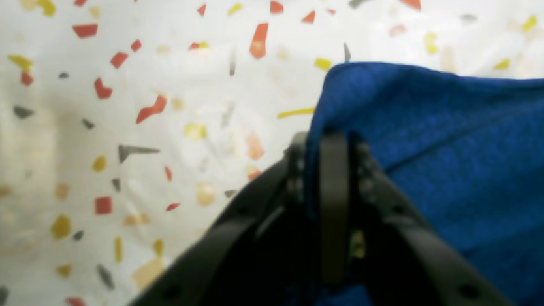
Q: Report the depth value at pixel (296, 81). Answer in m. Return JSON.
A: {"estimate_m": 0.198}
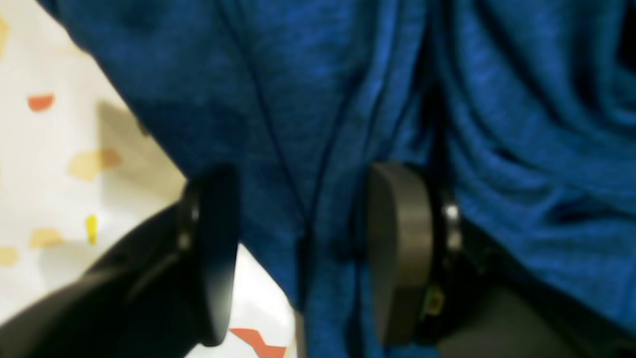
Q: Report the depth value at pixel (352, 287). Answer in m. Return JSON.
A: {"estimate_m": 0.133}
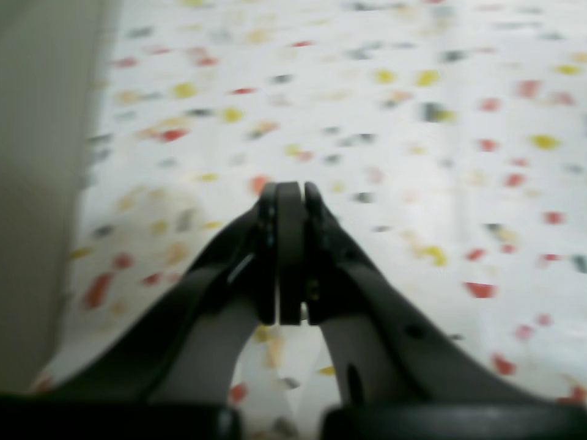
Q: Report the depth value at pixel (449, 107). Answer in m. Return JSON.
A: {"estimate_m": 0.202}
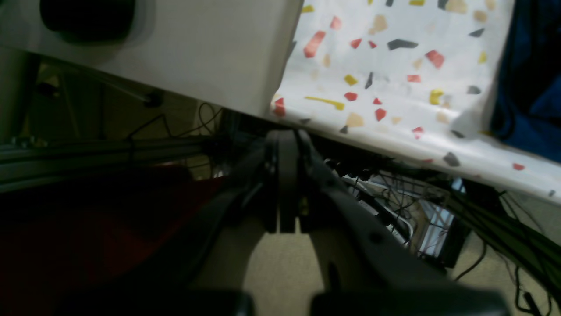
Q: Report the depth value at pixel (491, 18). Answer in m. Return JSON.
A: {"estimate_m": 0.158}
